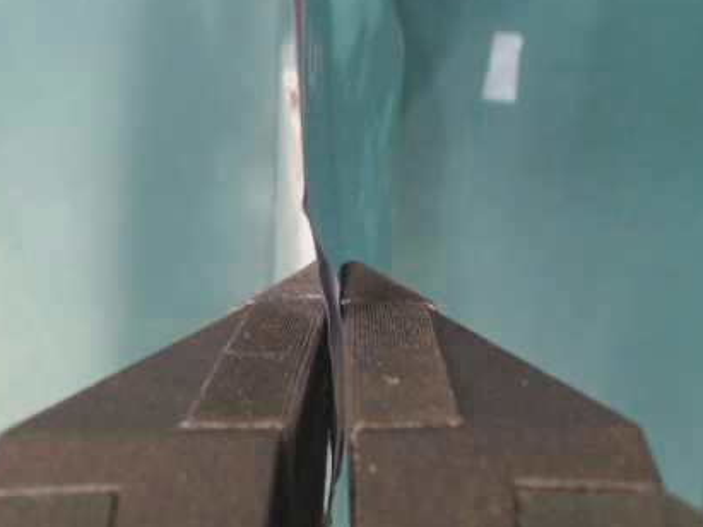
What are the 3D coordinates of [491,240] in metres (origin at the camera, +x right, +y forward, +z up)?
(0.041, 0.322, 0.007)

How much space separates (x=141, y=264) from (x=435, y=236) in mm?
84

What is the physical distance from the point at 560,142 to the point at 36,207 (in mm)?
148

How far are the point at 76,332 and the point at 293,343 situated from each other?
219mm

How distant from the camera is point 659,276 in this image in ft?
1.08

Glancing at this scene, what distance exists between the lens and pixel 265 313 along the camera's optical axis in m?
0.12

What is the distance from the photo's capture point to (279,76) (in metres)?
0.30

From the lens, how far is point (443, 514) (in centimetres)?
7.9

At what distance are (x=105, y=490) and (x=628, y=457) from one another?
3.9 cm

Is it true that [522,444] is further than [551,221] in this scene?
No

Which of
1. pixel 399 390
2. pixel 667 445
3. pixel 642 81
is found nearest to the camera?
pixel 399 390

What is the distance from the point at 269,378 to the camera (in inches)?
4.12

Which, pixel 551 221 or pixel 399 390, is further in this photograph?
pixel 551 221

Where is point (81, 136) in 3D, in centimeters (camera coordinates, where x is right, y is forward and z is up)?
(-7.4, 30.3, 3.5)

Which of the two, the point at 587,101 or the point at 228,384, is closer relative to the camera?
the point at 228,384

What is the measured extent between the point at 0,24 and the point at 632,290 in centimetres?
19.3

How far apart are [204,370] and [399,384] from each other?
0.062 feet

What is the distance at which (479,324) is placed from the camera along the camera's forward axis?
33.1 cm

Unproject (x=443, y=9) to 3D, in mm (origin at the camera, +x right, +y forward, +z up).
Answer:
(25, 299, 68)

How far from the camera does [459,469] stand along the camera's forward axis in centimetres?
8.3

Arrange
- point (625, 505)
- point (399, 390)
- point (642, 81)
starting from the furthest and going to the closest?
point (642, 81) → point (399, 390) → point (625, 505)

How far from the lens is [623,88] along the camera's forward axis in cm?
31.0

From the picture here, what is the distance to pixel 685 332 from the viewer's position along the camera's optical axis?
337mm
